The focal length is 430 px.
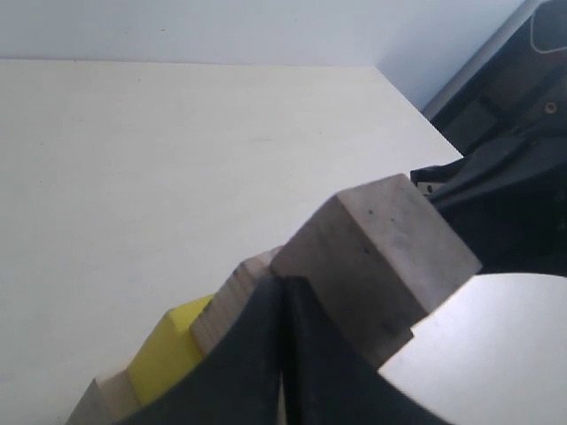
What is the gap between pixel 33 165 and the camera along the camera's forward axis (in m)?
0.341

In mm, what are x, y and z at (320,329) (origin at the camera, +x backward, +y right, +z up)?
(-88, 8, -27)

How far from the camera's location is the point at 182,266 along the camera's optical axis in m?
0.353

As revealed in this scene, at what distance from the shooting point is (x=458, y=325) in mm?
496

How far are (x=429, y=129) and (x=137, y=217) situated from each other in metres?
0.647

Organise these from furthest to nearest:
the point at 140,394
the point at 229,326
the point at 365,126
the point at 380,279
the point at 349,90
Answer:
the point at 349,90, the point at 365,126, the point at 140,394, the point at 229,326, the point at 380,279

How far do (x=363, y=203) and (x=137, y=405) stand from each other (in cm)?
15.4

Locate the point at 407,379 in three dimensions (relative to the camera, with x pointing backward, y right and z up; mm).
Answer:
(-404, 116, -171)

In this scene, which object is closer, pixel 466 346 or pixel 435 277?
pixel 435 277

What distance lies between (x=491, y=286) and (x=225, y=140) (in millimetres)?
401

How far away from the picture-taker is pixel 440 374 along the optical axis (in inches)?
16.94

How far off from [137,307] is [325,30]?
53.2 centimetres

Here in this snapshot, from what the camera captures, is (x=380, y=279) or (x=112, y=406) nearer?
(x=380, y=279)

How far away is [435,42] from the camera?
99.2 cm

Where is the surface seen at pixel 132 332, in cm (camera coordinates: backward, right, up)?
(-29.8, -10.1, -9.5)

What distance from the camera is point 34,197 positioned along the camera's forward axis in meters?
0.325

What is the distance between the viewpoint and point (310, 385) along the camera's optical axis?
0.224 ft

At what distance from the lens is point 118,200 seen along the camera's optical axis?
362 millimetres

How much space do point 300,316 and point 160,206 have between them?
309 mm

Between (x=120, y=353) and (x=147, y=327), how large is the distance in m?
0.026

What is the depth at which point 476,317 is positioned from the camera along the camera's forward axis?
523 millimetres

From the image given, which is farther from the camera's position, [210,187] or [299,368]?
[210,187]

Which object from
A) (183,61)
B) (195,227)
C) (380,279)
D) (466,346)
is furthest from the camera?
(183,61)
